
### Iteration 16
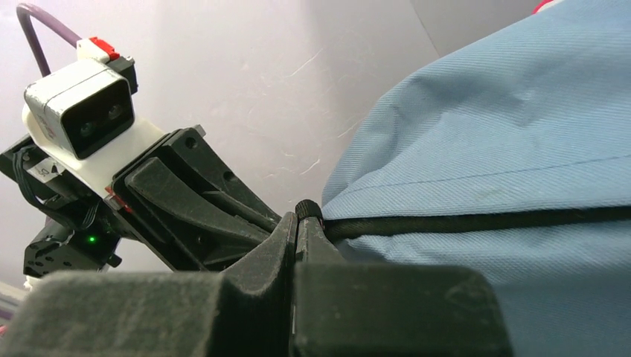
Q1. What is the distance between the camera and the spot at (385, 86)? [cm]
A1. about 82.1 centimetres

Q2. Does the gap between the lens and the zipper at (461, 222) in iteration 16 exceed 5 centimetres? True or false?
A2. true

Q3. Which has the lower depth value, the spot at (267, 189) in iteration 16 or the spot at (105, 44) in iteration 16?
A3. the spot at (105, 44) in iteration 16


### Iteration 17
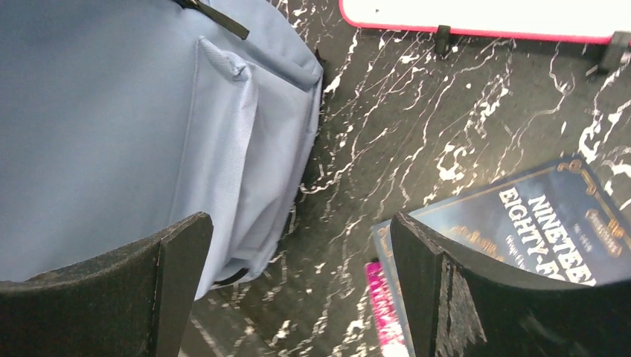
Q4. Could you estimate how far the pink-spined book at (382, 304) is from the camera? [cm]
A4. about 35.3 centimetres

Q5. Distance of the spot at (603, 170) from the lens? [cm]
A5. about 30.3 centimetres

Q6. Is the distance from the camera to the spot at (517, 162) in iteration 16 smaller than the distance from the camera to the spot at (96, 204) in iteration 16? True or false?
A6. true

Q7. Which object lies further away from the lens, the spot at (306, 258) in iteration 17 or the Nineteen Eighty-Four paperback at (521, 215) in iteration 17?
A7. the spot at (306, 258) in iteration 17


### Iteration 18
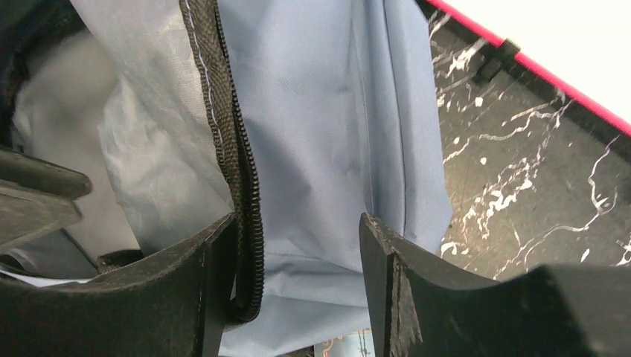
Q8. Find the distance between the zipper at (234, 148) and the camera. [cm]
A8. about 11.2 centimetres

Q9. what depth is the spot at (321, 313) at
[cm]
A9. about 23.5 centimetres

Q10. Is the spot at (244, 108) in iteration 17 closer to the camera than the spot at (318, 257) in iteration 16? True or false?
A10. false

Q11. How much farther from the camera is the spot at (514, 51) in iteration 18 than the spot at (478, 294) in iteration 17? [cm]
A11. 15.3 centimetres


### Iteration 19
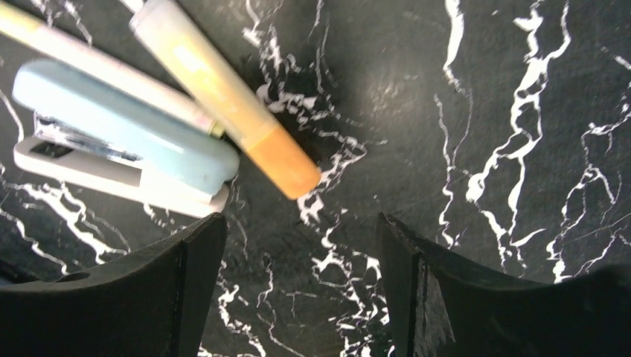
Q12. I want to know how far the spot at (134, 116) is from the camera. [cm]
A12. about 15.3 centimetres

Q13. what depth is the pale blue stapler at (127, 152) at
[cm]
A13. about 16.2 centimetres

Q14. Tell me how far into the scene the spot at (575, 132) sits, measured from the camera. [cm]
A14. about 18.8 centimetres

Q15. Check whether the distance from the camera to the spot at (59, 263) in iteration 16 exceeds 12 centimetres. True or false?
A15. true

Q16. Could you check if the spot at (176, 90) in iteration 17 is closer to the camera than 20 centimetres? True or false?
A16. false

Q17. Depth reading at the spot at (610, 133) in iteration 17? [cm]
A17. about 30.3 centimetres

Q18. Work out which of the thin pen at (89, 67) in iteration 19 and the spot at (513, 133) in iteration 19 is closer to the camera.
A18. the thin pen at (89, 67) in iteration 19

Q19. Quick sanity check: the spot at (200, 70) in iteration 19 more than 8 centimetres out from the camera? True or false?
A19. true

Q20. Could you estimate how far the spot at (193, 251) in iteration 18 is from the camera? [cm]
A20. about 9.5 centimetres

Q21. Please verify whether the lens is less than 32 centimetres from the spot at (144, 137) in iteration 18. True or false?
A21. true

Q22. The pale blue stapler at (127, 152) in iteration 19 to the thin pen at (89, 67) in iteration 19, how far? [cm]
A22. about 4.3 centimetres

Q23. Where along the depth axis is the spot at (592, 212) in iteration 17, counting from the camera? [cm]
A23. about 27.3 centimetres

